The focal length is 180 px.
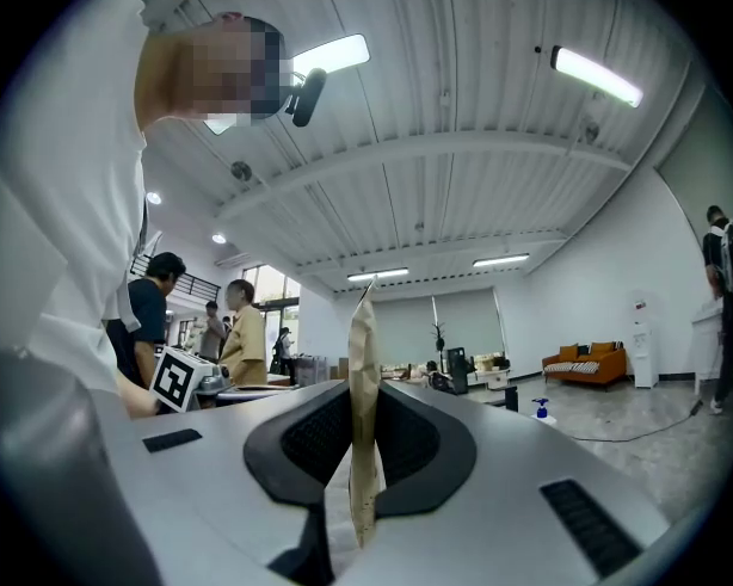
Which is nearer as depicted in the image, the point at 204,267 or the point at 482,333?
the point at 482,333

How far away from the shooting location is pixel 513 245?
276.4 centimetres

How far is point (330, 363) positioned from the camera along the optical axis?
4996 millimetres

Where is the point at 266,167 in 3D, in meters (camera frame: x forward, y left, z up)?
(1.552, 1.073, 1.346)

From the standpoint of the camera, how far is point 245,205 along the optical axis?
1.765 m

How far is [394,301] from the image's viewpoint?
207.37 inches

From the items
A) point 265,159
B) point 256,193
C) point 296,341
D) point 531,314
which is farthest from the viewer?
point 296,341

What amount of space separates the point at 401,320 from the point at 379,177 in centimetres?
395.3

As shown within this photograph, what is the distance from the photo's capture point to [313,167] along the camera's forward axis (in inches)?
60.12

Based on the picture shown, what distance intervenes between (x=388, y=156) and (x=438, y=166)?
66.4 cm

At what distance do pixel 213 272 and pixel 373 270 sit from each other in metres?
7.132

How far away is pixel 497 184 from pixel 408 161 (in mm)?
1226

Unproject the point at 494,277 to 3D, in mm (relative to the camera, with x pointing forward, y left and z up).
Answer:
(4519, -3666, 429)

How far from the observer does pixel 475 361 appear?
4.245 metres

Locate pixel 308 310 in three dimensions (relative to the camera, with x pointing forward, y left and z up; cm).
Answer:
(565.8, 186.9, -58.4)

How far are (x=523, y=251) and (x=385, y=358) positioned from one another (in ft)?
14.520

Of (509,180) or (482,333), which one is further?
(482,333)

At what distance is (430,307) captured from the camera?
496.7cm

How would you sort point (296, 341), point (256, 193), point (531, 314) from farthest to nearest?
point (296, 341)
point (531, 314)
point (256, 193)

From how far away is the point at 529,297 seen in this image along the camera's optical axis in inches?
158.78

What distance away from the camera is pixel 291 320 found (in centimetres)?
587.1

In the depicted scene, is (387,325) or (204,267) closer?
(387,325)

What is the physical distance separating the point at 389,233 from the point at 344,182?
3.937ft
